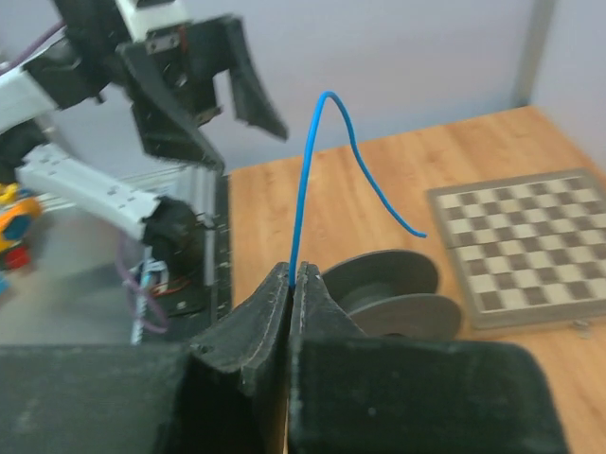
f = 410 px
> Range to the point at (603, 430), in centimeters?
47.0 cm
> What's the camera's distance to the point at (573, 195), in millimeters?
680 mm
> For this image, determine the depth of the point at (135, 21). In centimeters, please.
32.6 cm
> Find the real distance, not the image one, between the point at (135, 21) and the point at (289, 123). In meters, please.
0.580 m
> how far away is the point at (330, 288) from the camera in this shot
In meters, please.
0.478 m
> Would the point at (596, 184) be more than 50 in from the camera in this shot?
no
